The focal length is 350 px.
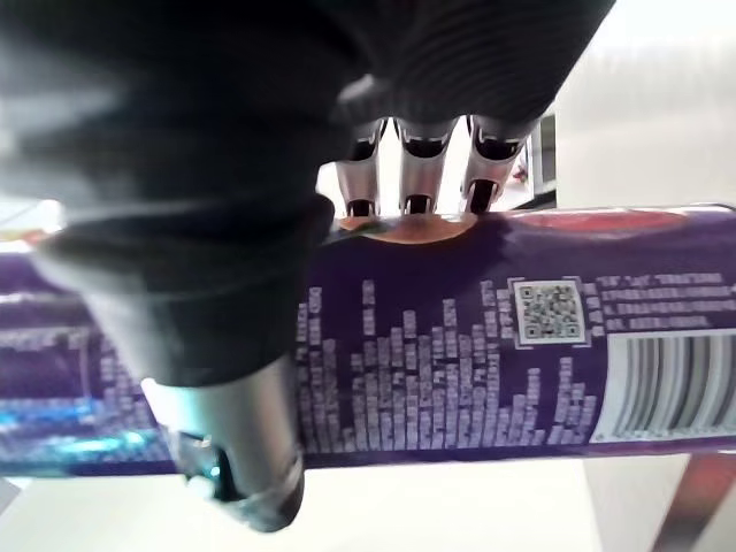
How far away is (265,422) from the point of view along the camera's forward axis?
0.070 meters

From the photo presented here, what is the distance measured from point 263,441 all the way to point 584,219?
4.12 inches

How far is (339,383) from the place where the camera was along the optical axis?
0.086 metres

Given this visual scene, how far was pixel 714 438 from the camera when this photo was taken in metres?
0.091

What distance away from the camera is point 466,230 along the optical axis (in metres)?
0.098

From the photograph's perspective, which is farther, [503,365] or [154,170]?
[503,365]

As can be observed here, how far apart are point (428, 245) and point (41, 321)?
9.9 centimetres

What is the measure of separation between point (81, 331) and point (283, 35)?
0.084 metres

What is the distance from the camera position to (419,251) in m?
0.093

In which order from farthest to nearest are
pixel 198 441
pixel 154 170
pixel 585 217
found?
1. pixel 585 217
2. pixel 198 441
3. pixel 154 170

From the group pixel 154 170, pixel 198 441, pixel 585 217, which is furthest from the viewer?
pixel 585 217

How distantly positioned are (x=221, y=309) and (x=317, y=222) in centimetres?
2.2

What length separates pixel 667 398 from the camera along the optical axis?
0.283 feet

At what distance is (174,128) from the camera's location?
0.040 m

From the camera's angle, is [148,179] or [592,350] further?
[592,350]

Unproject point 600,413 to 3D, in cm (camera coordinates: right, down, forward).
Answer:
(6.1, 3.1, 8.7)

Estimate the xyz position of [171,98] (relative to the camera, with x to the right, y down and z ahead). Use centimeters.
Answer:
(-2.1, -2.1, 3.8)

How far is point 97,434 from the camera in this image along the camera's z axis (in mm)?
87

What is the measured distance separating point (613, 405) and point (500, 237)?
5.1 cm

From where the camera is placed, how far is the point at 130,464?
0.091 m

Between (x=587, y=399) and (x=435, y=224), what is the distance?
0.060 m

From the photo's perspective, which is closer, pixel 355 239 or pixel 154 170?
pixel 154 170

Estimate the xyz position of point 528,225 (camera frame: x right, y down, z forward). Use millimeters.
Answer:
(48, -18, 100)
